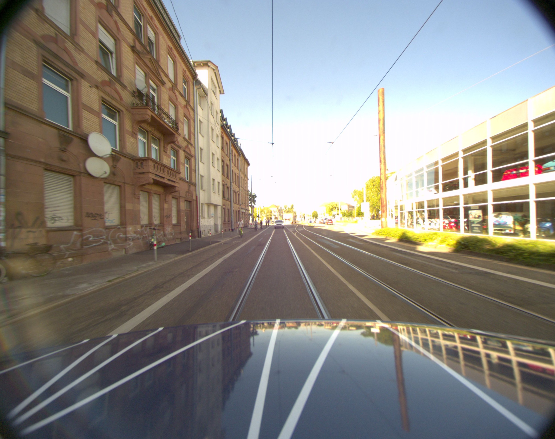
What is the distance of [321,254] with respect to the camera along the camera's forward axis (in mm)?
8746

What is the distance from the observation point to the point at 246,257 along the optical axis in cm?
880

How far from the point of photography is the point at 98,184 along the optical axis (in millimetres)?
8157

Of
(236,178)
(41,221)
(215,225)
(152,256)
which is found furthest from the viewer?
(236,178)

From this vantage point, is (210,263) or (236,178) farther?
(236,178)

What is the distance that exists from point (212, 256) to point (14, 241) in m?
6.02

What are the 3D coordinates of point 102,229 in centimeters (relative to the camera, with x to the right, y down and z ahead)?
(-752, 31, 832)

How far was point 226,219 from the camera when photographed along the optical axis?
89.9 ft

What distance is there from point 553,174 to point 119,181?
788 inches

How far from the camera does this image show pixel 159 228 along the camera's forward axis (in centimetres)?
1229

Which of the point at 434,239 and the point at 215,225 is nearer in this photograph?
the point at 434,239

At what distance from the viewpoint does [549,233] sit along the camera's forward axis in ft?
33.6

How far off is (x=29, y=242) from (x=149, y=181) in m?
5.19

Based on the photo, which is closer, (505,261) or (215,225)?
(505,261)

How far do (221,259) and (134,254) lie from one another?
15.7 feet

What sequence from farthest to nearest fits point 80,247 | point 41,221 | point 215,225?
point 215,225 > point 80,247 > point 41,221

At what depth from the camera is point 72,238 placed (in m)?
7.13

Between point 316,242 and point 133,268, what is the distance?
9.95m

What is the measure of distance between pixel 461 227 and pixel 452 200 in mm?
3653

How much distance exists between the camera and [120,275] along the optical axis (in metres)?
6.32

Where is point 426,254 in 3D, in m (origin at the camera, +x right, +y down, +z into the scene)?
(6.07, 1.35, 8.01)

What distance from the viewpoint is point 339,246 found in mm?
10760

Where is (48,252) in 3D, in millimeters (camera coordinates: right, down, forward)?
(-6911, 923, 5854)
